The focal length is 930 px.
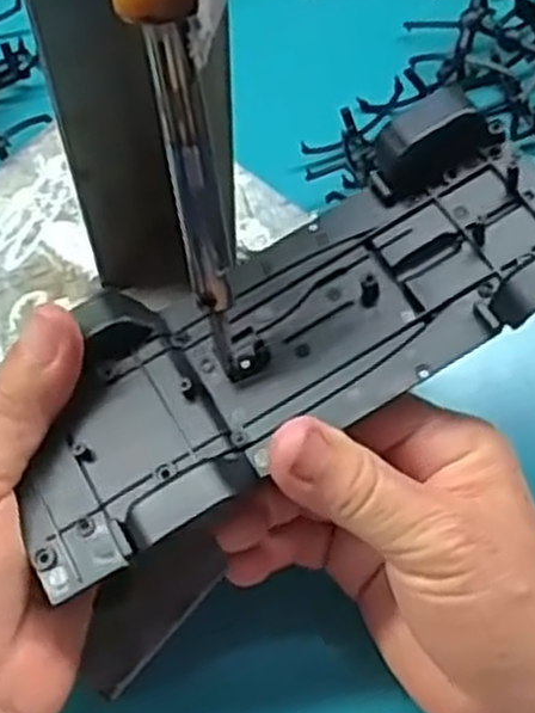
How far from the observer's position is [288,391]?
0.935 feet

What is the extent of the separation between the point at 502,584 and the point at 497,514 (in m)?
0.022

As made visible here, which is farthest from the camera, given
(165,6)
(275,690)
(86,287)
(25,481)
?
(86,287)

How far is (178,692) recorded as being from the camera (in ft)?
1.069

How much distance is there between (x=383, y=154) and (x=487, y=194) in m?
0.036

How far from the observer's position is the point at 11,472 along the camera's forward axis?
0.270 metres

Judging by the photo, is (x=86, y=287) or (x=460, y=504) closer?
(x=460, y=504)

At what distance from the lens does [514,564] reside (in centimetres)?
26.8

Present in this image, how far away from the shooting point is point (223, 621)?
0.334 meters

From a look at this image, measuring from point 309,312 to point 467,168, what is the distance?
7.1 centimetres

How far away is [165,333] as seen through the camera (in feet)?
0.978

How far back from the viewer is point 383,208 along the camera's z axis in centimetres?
30.4

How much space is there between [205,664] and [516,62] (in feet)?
0.987

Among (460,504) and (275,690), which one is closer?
(460,504)

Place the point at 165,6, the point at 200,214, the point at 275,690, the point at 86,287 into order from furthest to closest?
the point at 86,287
the point at 275,690
the point at 200,214
the point at 165,6

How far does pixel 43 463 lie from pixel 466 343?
0.435 feet

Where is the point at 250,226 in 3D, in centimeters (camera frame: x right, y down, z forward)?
(-0.7, -5.6, 40.0)

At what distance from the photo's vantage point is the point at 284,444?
0.257m

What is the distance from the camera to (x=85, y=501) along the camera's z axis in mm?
274

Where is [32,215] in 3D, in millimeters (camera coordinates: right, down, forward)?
(-102, -61, 406)

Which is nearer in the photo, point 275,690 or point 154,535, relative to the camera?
point 154,535

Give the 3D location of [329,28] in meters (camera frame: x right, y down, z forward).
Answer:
(0.031, -0.163, 0.458)

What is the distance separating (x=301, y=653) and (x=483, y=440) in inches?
4.15
